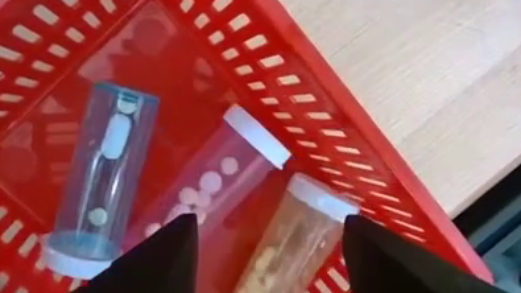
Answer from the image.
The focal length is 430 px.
> As seen in the frame, should the basket seen at (135, 4) be carried up or down to reach the cap seen at (310, 192)?
[a] up
[b] down
b
> Moving left or right — which one takes the gripper toward the basket seen at (135, 4)?
[a] right
[b] left
b
> Tell me whether the cap seen at (310, 192) is left or right of the basket seen at (135, 4) in the image.
[a] right
[b] left
a
